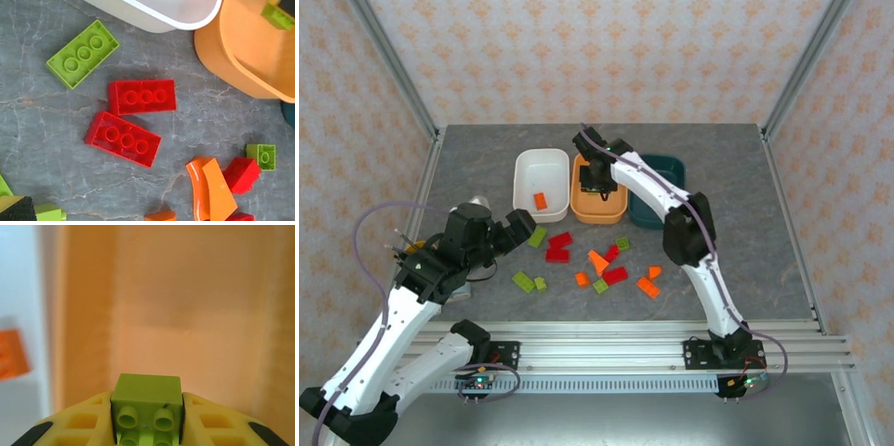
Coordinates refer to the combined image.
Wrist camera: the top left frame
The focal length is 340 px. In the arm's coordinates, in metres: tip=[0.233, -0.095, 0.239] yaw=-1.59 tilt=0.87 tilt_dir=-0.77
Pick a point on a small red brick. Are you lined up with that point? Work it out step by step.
Small red brick: at (243, 174)
Going straight down, the gripper lands at: (23, 165)
Error right in the picture ≈ 0.217 m
Error up in the picture ≈ -0.020 m
Picture right, in the arm's axes = (cos(yaw), sin(yaw)) = (cos(-1.59), sin(-1.59)) = (-0.019, -1.000)
Picture up, in the arm's axes = (-sin(yaw), cos(yaw)) = (1.000, -0.019)
Move = error right × picture right + error up × picture up = 0.217 × (-0.019, -1.000) + (-0.020) × (1.000, -0.019) = (-0.024, -0.217) m
New position = tip + move = (0.233, -0.095) + (-0.024, -0.217) = (0.209, -0.312) m
Distance to move = √((-0.024)² + (-0.217)²) = 0.218 m
Lined up (within 0.02 m)? 0.218 ≥ 0.02, so no
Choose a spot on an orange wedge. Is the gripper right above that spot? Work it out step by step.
Orange wedge: at (215, 198)
Going straight down, the gripper lands at: (23, 165)
Error right in the picture ≈ 0.177 m
Error up in the picture ≈ -0.042 m
Picture right, in the arm's axes = (cos(yaw), sin(yaw)) = (cos(-1.59), sin(-1.59)) = (-0.019, -1.000)
Picture up, in the arm's axes = (-sin(yaw), cos(yaw)) = (1.000, -0.019)
Move = error right × picture right + error up × picture up = 0.177 × (-0.019, -1.000) + (-0.042) × (1.000, -0.019) = (-0.045, -0.176) m
New position = tip + move = (0.233, -0.095) + (-0.045, -0.176) = (0.188, -0.271) m
Distance to move = √((-0.045)² + (-0.176)²) = 0.182 m
Lined up (within 0.02 m)? 0.182 ≥ 0.02, so no
